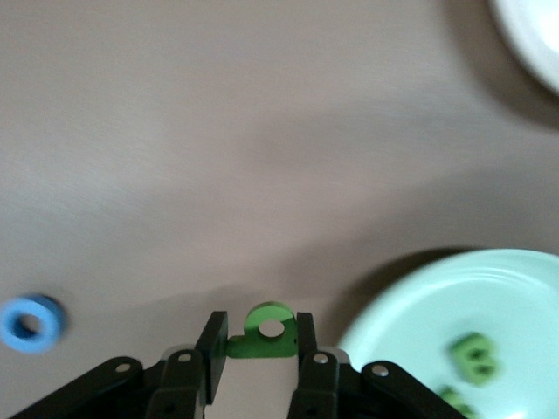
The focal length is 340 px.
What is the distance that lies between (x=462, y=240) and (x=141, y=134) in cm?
19.9

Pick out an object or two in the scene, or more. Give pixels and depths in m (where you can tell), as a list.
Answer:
- green plate (515,288): 0.208 m
- green letter (265,332)

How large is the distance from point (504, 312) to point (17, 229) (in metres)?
0.296

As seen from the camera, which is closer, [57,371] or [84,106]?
[84,106]

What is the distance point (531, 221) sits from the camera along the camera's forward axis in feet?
0.680

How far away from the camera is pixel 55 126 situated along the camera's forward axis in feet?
0.602

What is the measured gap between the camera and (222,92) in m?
0.186

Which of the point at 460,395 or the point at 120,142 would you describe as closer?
the point at 120,142

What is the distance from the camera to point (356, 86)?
0.189m

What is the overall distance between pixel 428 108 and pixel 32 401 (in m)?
0.296

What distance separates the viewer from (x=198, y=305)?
0.204 m

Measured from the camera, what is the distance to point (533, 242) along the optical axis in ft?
0.688

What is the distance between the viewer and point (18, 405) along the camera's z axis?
207 mm

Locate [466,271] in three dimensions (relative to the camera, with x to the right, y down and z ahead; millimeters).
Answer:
(107, 34, 196)

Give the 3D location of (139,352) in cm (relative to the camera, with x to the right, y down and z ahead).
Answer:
(-8.8, 8.5, 20.6)

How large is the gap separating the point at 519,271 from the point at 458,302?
40 mm

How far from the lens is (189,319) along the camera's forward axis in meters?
0.205
